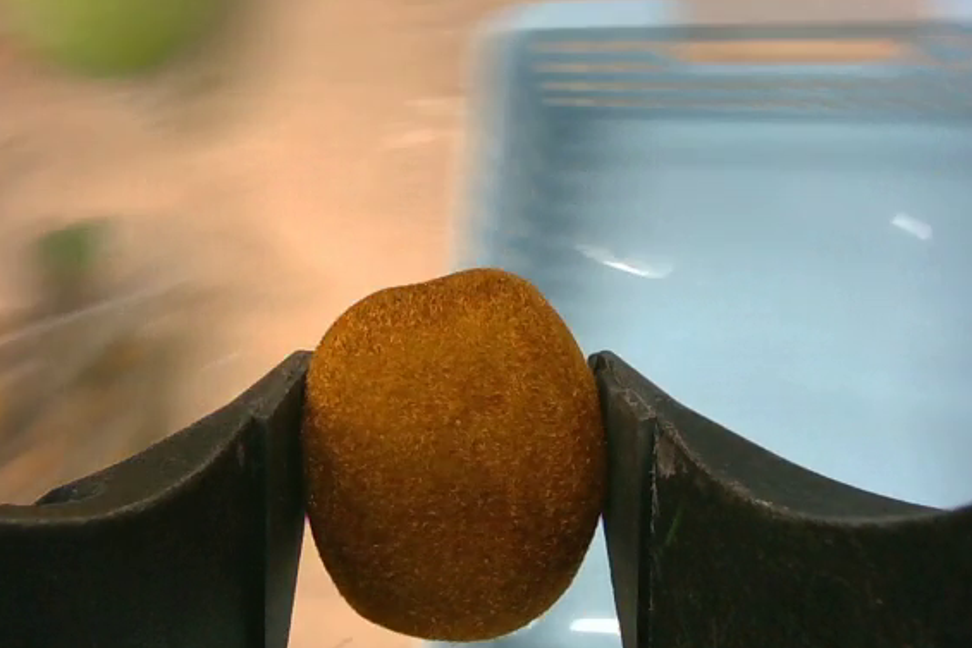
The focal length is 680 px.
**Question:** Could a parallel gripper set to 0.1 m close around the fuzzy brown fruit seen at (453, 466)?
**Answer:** Yes.

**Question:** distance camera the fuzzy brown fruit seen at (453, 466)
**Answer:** 110 mm.

